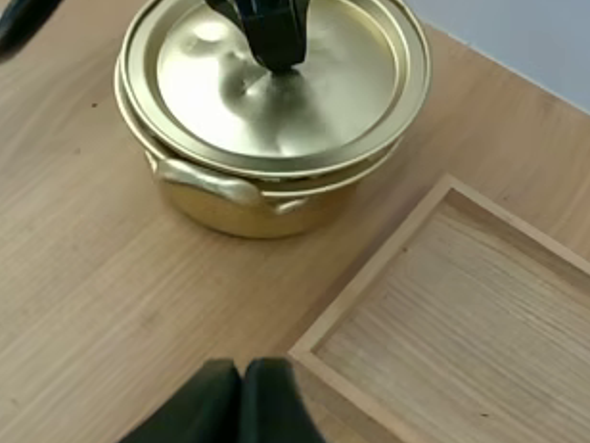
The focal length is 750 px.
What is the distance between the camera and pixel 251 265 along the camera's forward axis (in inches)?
16.89

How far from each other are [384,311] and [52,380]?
0.571ft

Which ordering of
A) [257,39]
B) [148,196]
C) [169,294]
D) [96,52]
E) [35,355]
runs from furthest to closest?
[96,52] → [148,196] → [169,294] → [35,355] → [257,39]

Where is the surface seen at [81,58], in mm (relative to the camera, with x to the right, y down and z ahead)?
(-146, -112, 513)

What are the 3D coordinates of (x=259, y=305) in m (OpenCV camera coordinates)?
(-0.019, 0.046, 0.414)

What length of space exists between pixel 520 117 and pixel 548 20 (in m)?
0.072

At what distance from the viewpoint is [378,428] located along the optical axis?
0.362 meters

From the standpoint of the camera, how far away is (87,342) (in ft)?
1.277

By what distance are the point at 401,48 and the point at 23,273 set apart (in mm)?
242

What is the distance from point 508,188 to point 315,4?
17.4 cm

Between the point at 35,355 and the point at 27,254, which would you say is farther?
the point at 27,254

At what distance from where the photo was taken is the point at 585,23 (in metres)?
0.498

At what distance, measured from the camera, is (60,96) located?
0.489 metres

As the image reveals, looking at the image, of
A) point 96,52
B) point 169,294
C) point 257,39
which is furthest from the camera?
point 96,52

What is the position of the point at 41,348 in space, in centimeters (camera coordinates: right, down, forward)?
(-12.7, 6.3, 38.4)

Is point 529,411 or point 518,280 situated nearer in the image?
point 529,411

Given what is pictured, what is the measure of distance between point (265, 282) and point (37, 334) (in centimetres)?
12.2

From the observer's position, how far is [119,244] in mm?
427

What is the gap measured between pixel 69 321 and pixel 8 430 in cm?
6.2

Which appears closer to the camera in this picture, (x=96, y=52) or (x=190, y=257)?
(x=190, y=257)

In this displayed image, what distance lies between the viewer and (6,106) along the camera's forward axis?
0.479 m

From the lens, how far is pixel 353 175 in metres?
0.385

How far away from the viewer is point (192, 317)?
405mm
